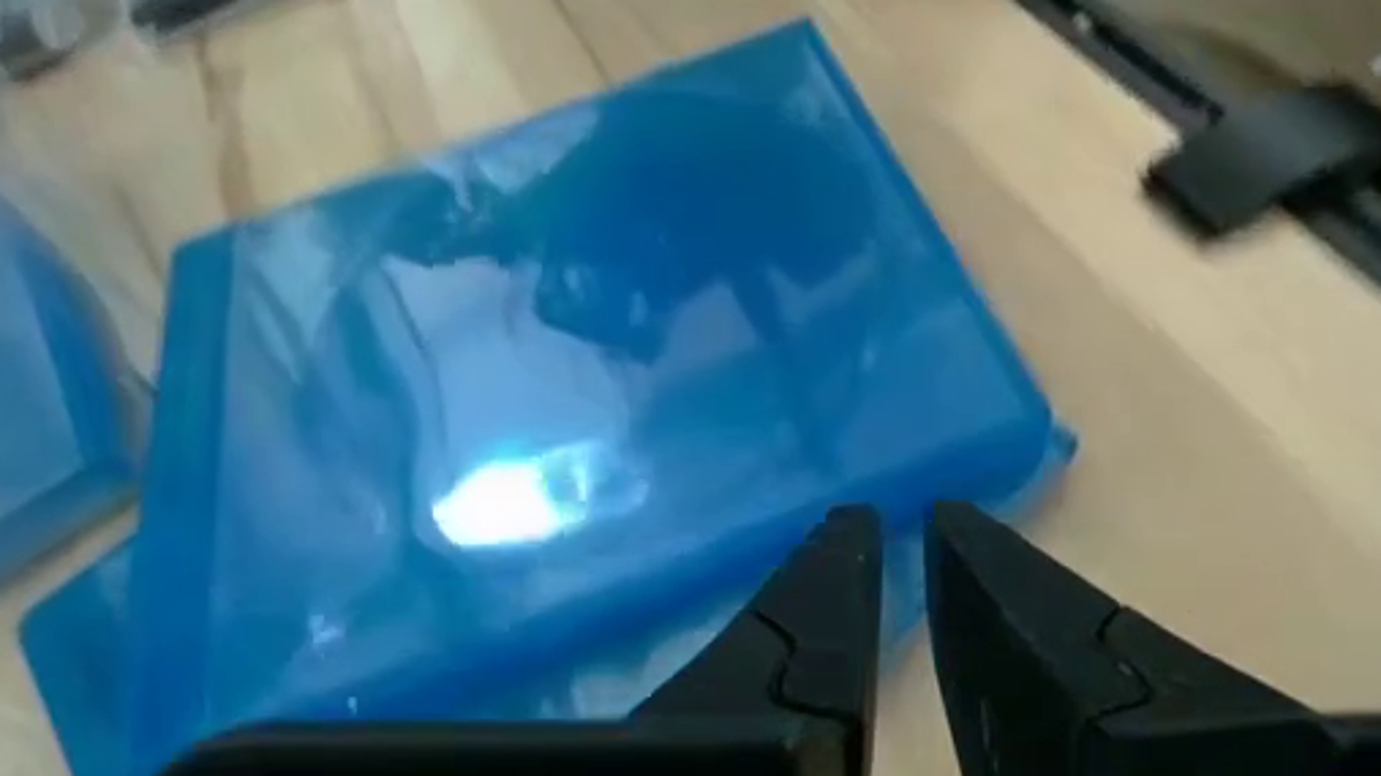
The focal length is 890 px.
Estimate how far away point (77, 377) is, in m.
0.215
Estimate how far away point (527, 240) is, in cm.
20.3
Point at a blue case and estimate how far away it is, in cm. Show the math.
Location: (619, 336)
Opposite edges: (133, 546), (949, 248)
Size in pixels = sqrt((949 - 133)**2 + (546 - 248)**2) = 869 px
Physical size ~ 17.4 cm
Depth = focal length * physical size / size in pixels = 890 * 17.4 / 869 = 17.8 cm
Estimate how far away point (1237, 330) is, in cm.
19.2
